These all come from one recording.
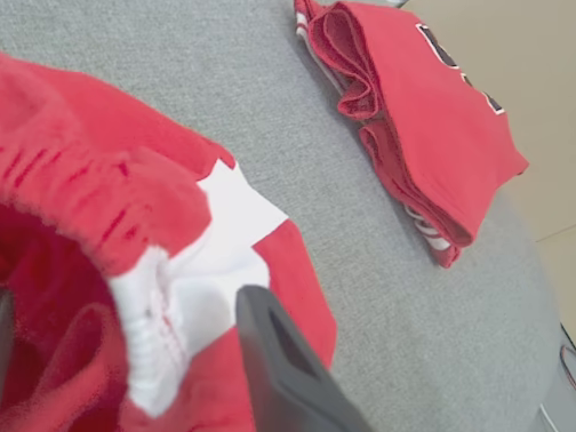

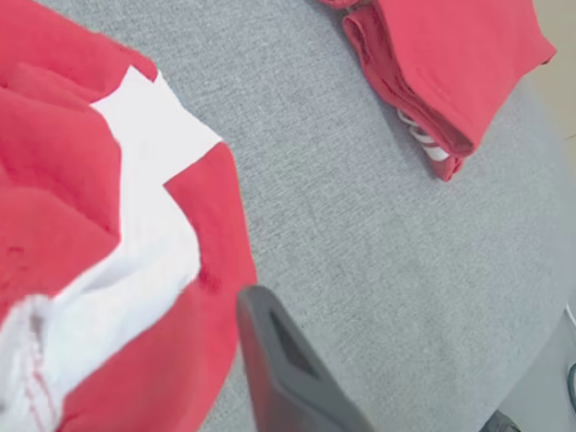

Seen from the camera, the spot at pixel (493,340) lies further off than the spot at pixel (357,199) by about 0.06m.
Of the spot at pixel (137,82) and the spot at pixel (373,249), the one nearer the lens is the spot at pixel (137,82).
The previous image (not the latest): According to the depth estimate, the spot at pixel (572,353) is 1.43m from the camera.
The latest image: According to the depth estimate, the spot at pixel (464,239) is 0.35m from the camera.
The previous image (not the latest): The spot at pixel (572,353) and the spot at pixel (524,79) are 0.62m apart.
